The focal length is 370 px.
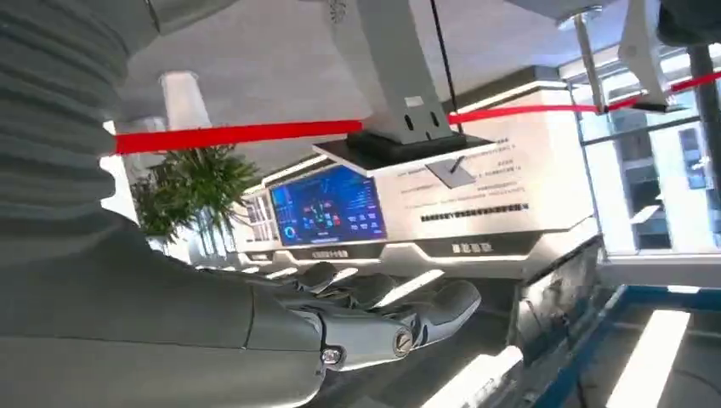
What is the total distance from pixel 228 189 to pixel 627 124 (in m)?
5.10

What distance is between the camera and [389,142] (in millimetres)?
1082

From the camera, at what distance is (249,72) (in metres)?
2.82

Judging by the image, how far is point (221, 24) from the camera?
2.04 m

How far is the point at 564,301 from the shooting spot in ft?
9.10

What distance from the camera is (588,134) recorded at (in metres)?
5.18

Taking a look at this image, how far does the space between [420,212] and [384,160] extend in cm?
505.5

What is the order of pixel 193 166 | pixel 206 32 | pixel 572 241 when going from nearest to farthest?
pixel 206 32 → pixel 193 166 → pixel 572 241

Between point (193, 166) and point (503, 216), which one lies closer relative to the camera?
point (193, 166)

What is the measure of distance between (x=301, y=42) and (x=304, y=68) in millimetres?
513

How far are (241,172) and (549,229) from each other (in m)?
4.18

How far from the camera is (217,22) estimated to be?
2.01 meters

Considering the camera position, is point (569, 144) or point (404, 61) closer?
point (404, 61)

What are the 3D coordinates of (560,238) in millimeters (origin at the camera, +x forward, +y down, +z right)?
(4819, 421, 2630)

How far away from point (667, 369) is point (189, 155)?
10.980 feet

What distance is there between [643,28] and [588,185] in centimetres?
286.8

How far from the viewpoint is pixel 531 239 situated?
508.7 centimetres

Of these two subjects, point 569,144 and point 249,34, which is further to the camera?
point 569,144

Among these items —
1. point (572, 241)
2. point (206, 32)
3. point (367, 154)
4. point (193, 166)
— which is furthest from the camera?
point (572, 241)

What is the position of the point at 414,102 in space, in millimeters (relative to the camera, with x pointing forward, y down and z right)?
(1104, -313, 161)

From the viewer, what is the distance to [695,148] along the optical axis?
4359 mm

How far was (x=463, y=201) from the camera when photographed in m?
5.67

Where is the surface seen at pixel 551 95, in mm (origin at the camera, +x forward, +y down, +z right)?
(5045, -1532, 2628)
